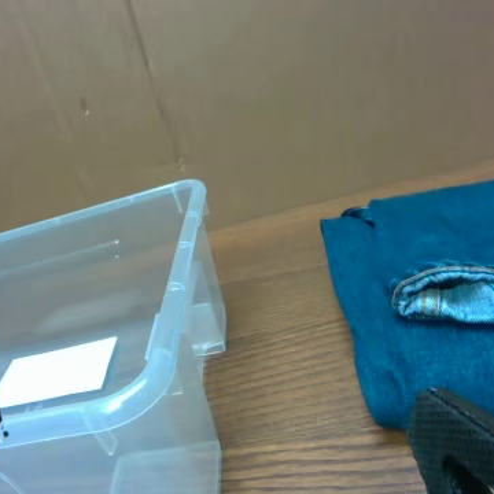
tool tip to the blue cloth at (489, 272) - 258 mm
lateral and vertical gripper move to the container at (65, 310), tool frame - 151 mm to the left; 192 mm down
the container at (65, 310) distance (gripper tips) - 415 mm
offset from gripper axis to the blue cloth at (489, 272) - 179 mm to the right; 60 mm down
